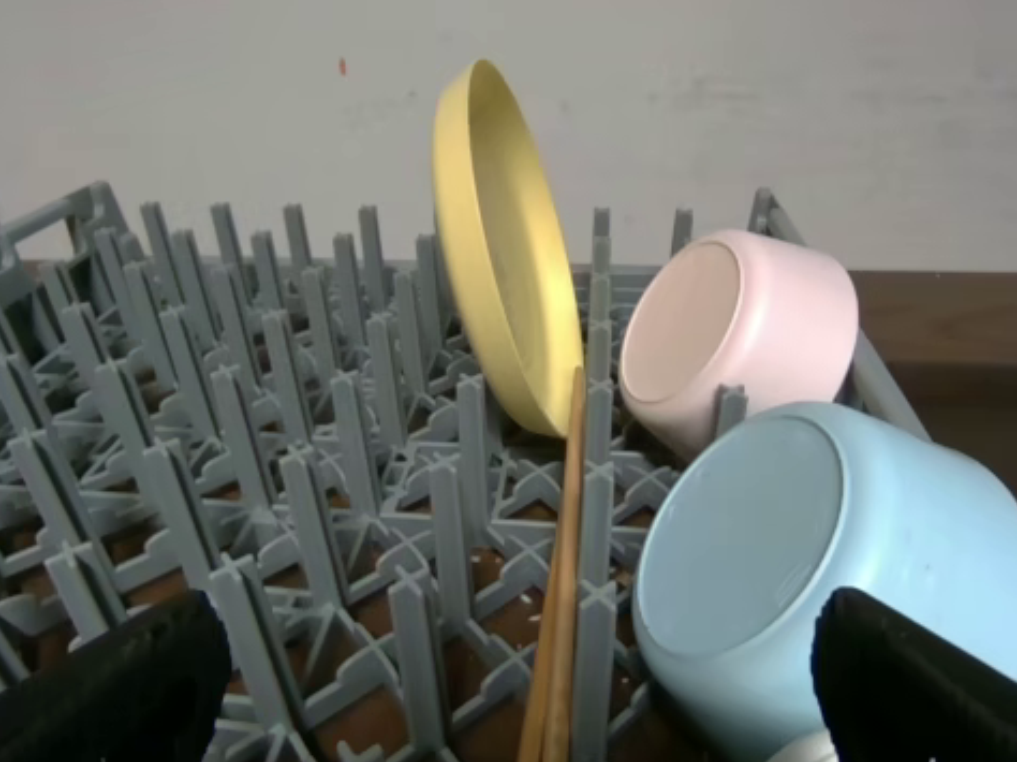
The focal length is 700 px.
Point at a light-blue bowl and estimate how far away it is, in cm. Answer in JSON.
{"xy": [820, 503], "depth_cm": 18.3}
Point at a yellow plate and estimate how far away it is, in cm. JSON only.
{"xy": [526, 254], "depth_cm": 39.7}
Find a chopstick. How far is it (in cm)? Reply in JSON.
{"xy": [554, 664], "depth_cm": 21.7}
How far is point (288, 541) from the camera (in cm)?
30.9
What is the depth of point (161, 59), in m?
0.552
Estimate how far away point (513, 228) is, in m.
0.391
